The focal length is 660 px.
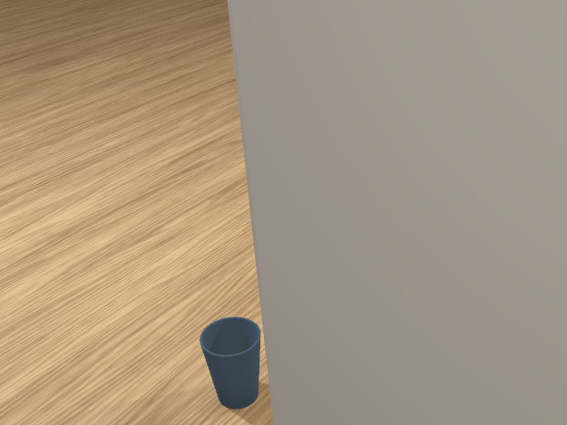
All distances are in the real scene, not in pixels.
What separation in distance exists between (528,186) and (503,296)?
8.8 centimetres

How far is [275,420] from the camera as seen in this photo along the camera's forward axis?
0.700 metres

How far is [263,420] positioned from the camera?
0.869 metres

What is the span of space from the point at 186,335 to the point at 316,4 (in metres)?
0.701

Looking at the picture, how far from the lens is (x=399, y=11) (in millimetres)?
407

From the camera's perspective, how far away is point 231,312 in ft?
3.538

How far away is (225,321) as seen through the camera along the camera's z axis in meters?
0.898

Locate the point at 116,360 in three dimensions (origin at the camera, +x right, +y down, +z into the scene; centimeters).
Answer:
(-25.0, 22.2, 99.6)

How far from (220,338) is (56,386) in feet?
0.846

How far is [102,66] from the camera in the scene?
240.2cm

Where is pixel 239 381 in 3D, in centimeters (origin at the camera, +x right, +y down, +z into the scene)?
(-5.7, 22.1, 86.1)

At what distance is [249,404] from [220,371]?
0.079m

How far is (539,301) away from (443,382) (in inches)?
4.84

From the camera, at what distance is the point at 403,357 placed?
0.536 meters

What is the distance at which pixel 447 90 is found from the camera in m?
0.410

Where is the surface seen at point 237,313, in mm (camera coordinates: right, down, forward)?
(-75, 165, 1073)

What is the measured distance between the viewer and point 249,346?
2.976 ft
